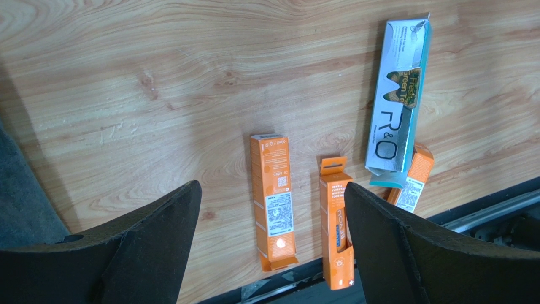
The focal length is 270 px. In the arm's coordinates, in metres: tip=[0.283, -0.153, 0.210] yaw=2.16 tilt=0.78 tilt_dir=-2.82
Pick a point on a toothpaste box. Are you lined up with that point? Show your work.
Toothpaste box: pixel (407, 33)
Spot straight below the gripper: (233, 148)
Gap right in the image ≈ 0.206 m
Gap up in the image ≈ 0.143 m
Image right, in the arm's axes = (cos(yaw), sin(yaw)) = (cos(2.16), sin(2.16)) = (-0.556, 0.831)
Image up, in the arm's axes = (-sin(yaw), cos(yaw)) = (-0.831, -0.556)
Move = gap right × image right + gap up × image up = 0.206 × (-0.556, 0.831) + 0.143 × (-0.831, -0.556) = (-0.233, 0.092) m
Goal = tip + move = (0.283, -0.153) + (-0.233, 0.092) = (0.050, -0.061) m
Length of the move = √((-0.233)² + 0.092²) = 0.251 m
Lined up (within 0.02 m)? 0.251 ≥ 0.02, so no
